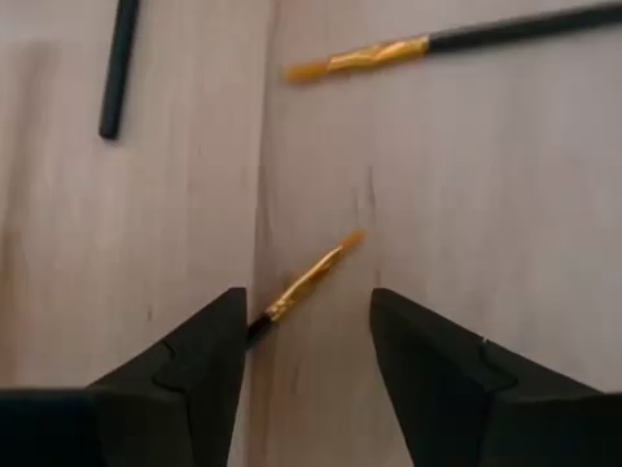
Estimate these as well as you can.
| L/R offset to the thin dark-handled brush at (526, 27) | 6 cm right |
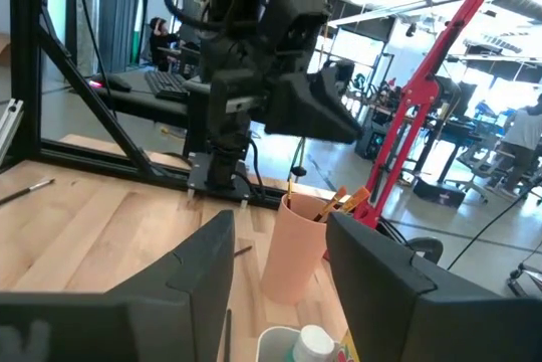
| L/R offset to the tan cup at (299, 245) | 4 cm right |
